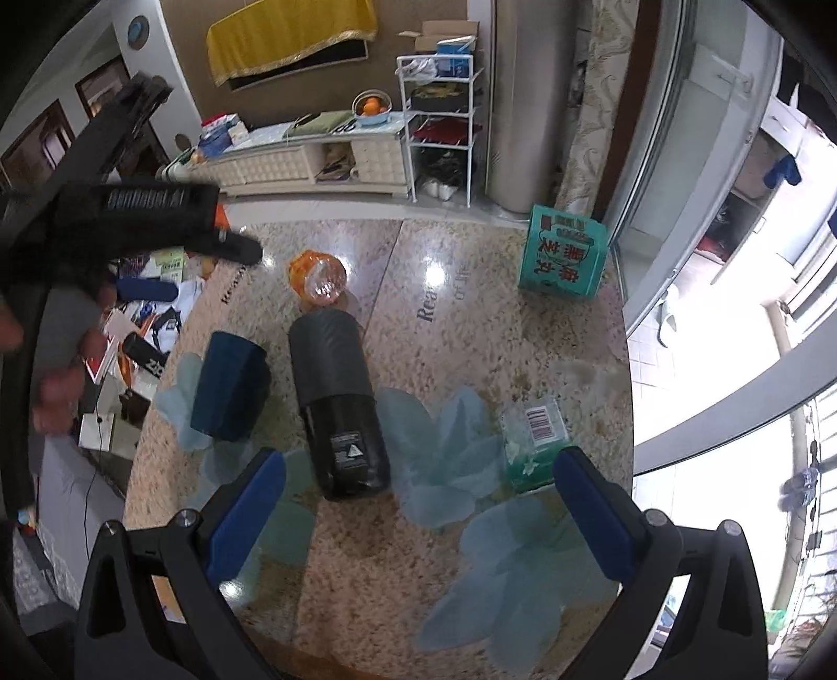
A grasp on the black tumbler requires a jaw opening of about 0.068 meters.
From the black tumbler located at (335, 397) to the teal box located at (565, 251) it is 0.272 meters.
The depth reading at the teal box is 0.305 meters.
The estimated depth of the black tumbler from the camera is 0.267 meters.
